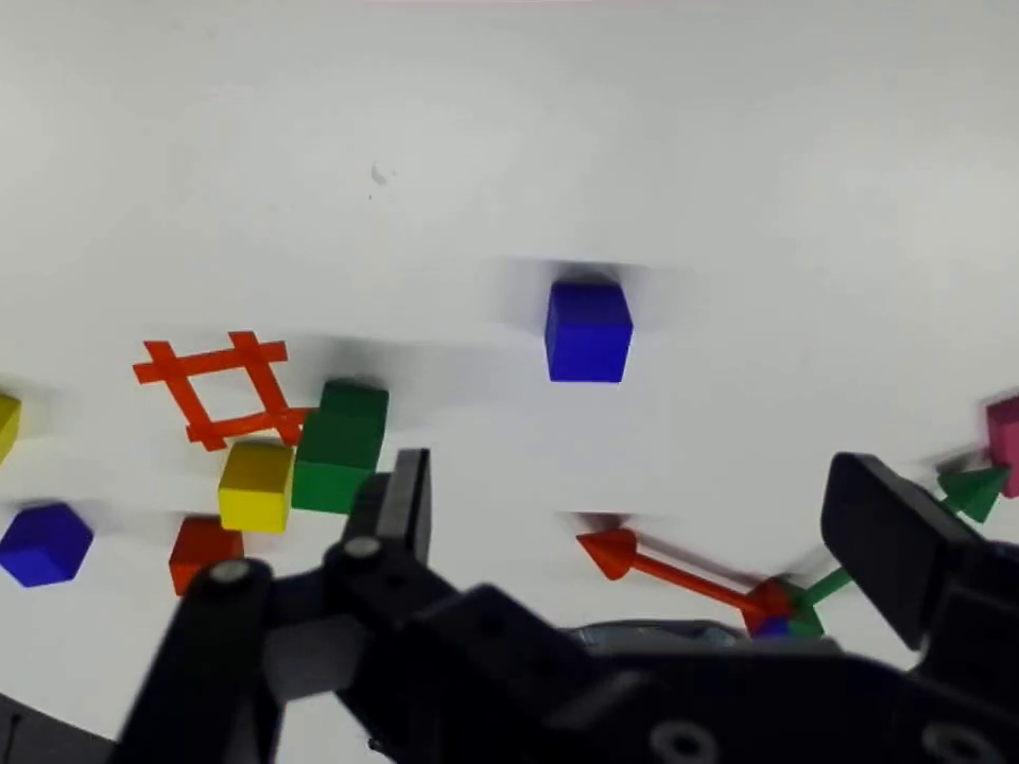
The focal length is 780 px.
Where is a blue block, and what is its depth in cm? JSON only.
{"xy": [49, 537], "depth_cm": 62.4}
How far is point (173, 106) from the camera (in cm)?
43.6
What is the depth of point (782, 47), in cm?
42.1
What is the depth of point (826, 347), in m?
0.56
